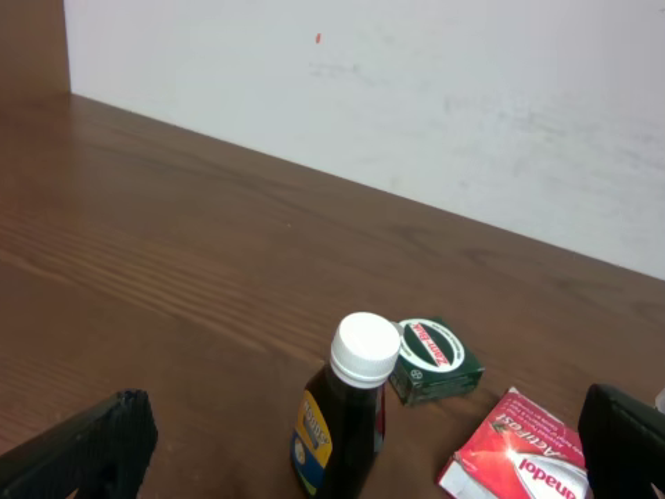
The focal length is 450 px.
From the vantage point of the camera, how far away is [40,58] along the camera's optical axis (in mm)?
617

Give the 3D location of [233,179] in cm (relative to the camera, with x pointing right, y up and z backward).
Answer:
(-12.0, 8.5, -55.5)

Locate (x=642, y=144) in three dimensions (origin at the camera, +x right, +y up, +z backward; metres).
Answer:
(0.361, 0.122, -0.502)

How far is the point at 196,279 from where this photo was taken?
1.263 ft

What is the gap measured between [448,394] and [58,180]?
1.411 feet

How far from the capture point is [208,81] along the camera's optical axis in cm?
61.4

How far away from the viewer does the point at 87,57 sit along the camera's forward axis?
2.121ft

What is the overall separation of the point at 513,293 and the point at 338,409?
326mm

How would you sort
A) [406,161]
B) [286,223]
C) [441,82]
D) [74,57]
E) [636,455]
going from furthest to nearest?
[74,57] > [406,161] > [441,82] > [286,223] > [636,455]

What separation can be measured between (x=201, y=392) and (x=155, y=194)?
268 millimetres

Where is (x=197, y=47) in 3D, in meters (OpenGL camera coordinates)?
(-0.176, 0.264, -0.596)

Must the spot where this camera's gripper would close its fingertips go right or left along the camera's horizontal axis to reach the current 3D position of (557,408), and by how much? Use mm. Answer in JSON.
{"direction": "right", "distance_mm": 172}

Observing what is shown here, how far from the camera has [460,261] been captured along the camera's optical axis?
0.502 m

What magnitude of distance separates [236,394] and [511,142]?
1.434 feet

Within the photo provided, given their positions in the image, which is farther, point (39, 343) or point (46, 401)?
point (39, 343)

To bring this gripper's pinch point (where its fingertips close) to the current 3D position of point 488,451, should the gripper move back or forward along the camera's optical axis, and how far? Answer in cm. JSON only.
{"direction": "forward", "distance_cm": 15.9}

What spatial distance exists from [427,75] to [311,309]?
1.075ft

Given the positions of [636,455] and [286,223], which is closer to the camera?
[636,455]

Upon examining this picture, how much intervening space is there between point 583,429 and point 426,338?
0.246 metres

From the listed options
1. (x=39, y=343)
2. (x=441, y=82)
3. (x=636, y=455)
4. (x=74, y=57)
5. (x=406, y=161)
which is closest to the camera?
(x=636, y=455)

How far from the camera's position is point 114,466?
83mm

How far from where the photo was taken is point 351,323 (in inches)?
7.91

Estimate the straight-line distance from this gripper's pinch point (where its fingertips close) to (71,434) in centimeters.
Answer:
5.1

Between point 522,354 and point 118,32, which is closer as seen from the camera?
point 522,354

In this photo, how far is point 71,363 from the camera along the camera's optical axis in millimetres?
291

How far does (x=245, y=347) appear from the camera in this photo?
33.3 centimetres

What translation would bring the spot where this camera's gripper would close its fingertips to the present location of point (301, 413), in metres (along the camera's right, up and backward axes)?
(-0.020, -0.051, -0.140)
